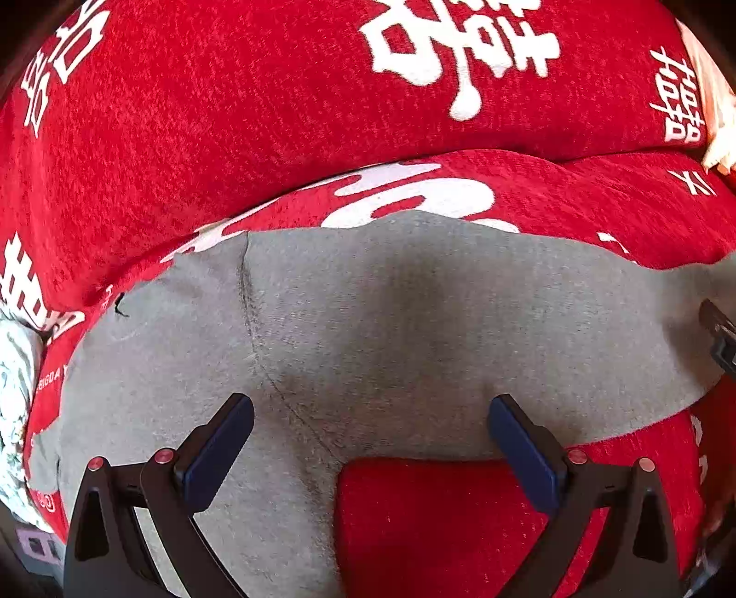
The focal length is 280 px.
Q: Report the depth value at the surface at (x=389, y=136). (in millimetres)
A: About 212 mm from the camera.
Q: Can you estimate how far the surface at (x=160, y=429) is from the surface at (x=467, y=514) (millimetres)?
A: About 199 mm, straight-line.
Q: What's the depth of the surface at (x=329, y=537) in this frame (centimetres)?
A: The surface at (x=329, y=537) sits about 9.6 cm away.
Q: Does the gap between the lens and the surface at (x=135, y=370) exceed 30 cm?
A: No.
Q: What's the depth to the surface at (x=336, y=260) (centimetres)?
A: 17.9 cm, roughly.
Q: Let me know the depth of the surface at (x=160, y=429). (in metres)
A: Roughly 0.148 m from the viewpoint.
